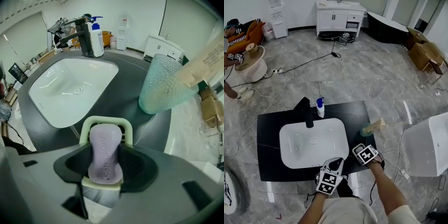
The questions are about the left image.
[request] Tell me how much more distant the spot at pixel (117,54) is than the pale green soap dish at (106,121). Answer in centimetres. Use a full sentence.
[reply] The extra depth of the spot at pixel (117,54) over the pale green soap dish at (106,121) is 13.0 centimeters.
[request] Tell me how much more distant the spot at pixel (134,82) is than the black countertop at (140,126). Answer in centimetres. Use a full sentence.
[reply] The extra depth of the spot at pixel (134,82) over the black countertop at (140,126) is 4.4 centimeters.
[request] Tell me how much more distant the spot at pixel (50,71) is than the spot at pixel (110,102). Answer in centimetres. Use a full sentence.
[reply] The extra depth of the spot at pixel (50,71) over the spot at pixel (110,102) is 10.3 centimeters.
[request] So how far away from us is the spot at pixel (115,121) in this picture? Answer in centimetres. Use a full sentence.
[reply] The distance from the camera to the spot at pixel (115,121) is 11.2 centimeters.
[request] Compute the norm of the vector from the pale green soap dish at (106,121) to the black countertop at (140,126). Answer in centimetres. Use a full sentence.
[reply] The segment joining the pale green soap dish at (106,121) and the black countertop at (140,126) has a length of 6.9 centimeters.
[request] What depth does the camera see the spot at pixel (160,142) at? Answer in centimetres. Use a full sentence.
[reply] In this image, the depth of the spot at pixel (160,142) is roughly 11.2 centimeters.
